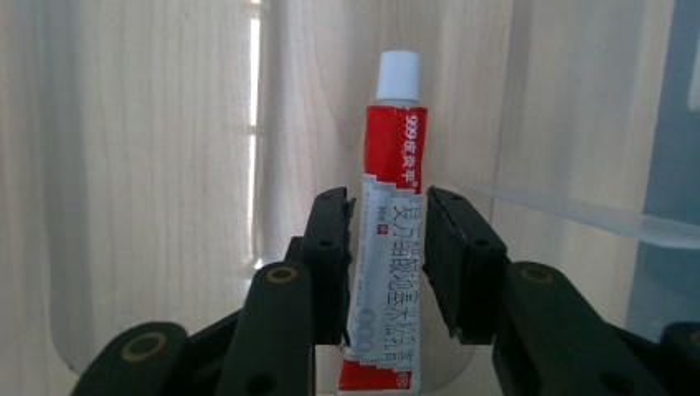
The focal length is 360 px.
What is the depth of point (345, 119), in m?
0.140
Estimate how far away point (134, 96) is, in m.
0.133
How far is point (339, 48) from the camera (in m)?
0.136
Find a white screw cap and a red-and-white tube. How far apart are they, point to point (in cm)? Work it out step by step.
White screw cap: at (400, 66), depth ≈ 9.2 cm
Red-and-white tube: at (382, 353), depth ≈ 9.5 cm
Offset in the image plane ≈ 7.6 cm
Depth offset = 9.5 − 9.2 = 0.3 cm
Total distance = √(offset in the image plane² + depth offset²) = √(7.6² + 0.3²) = 7.6 cm
